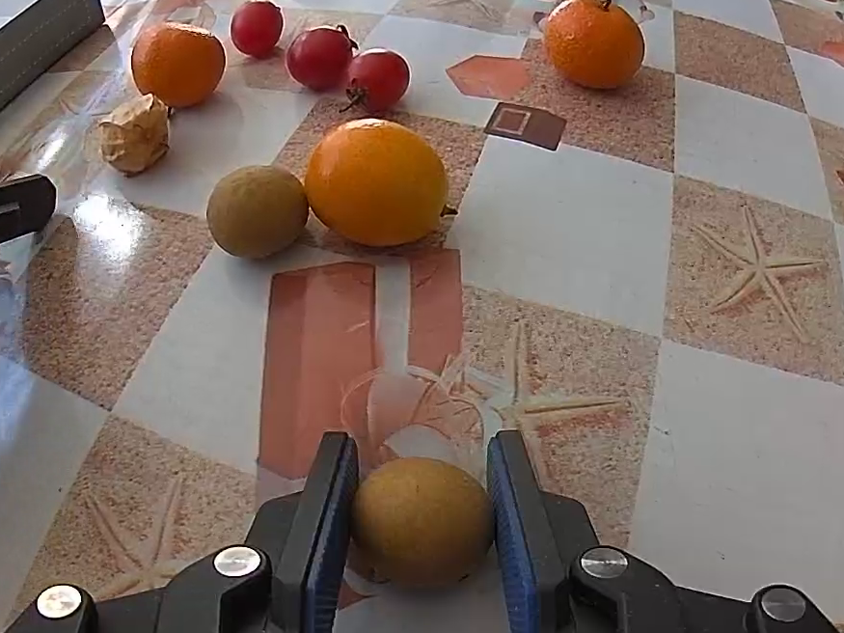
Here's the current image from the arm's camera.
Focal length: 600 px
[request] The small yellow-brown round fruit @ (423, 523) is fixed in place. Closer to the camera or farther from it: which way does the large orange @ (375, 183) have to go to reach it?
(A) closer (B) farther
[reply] A
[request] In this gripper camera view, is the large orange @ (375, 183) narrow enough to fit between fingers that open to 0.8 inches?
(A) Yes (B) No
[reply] B
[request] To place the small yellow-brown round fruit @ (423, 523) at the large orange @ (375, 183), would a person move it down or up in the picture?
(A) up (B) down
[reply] A
